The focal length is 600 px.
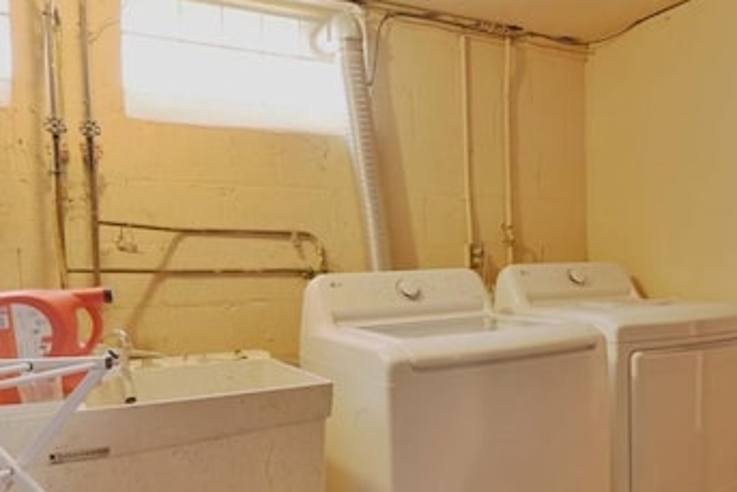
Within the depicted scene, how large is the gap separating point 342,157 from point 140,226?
0.77m

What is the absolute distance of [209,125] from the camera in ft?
7.10

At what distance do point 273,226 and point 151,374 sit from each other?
0.81m

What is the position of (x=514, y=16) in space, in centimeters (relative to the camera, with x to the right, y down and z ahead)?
(62, -95, 251)

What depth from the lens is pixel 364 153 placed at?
2.25m

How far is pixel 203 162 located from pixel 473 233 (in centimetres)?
112

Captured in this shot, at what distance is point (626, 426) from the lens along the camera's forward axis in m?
1.69

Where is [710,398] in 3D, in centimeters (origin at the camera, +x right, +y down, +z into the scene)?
(109, 49, 180)

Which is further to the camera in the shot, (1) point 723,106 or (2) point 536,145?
(2) point 536,145

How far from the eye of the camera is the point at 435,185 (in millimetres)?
2488

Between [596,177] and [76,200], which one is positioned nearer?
[76,200]

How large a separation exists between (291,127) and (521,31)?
1.14 meters

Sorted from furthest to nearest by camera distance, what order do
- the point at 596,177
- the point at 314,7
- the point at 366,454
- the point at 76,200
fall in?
the point at 596,177
the point at 314,7
the point at 76,200
the point at 366,454

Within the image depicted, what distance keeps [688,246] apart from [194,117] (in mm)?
1929

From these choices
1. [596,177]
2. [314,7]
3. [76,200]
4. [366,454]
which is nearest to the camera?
[366,454]

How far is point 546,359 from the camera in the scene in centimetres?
143

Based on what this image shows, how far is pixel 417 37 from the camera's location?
248 cm

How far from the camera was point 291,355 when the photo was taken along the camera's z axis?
87.0 inches

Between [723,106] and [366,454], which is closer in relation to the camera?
[366,454]

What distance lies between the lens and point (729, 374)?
1849 millimetres

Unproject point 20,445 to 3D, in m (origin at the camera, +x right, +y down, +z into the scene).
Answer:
(-0.59, 0.34, 1.05)

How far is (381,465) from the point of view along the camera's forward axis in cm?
132

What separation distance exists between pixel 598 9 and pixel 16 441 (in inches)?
96.4
